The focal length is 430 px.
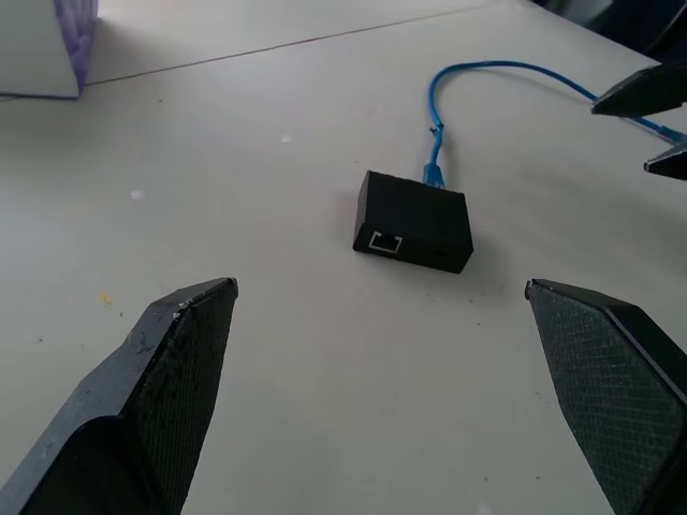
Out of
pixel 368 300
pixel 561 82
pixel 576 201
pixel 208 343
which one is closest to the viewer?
pixel 208 343

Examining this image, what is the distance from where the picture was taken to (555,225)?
0.252 metres

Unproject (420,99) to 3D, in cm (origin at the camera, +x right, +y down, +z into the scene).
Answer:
(6.0, -12.5, 32.7)

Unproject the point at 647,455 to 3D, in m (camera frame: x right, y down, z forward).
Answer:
(0.045, 0.029, 0.062)

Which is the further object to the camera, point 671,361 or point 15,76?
point 15,76

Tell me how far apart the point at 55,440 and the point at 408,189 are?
0.185 metres

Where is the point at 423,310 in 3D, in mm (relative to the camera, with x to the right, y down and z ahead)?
(35, 23, 187)

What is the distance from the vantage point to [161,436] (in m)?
0.063

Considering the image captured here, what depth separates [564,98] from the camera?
0.396 metres

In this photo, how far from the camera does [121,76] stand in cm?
25.0

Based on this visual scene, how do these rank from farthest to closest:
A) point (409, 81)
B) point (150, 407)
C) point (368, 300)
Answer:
1. point (409, 81)
2. point (368, 300)
3. point (150, 407)

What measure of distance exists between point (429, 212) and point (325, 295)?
0.068 meters

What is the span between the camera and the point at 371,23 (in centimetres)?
41.6

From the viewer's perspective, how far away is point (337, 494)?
118 millimetres

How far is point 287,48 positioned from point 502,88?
19.5 cm

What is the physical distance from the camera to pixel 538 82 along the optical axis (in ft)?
1.343

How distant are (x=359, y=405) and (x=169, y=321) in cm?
9.1

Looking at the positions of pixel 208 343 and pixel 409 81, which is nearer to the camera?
pixel 208 343

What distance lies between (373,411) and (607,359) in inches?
3.52

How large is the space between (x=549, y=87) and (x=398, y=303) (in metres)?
0.335

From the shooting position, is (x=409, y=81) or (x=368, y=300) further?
(x=409, y=81)

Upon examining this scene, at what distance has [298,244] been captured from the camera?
0.649 feet

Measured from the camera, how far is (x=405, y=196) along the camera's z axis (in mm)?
210
